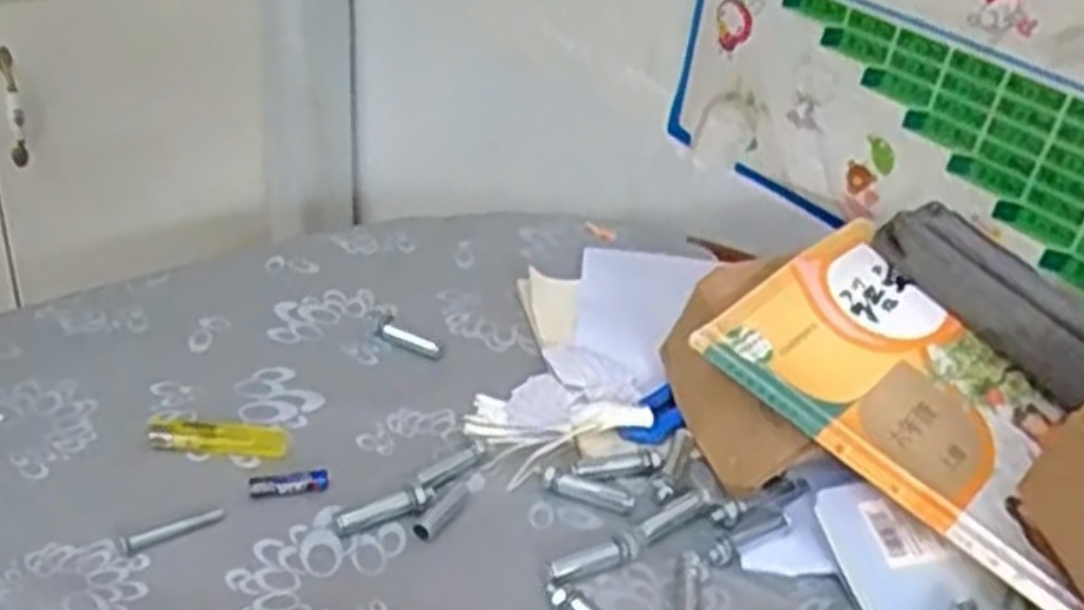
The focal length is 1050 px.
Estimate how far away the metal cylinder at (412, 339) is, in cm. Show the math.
Edges: (378, 328), (441, 355)
Actual size: about 4.4 cm
Apparent size = sqrt((441 - 378)^2 + (355 - 328)^2) = 69 px
Depth = focal length * actual size / apparent size = 1050 * 4.4 / 69 = 67.0 cm
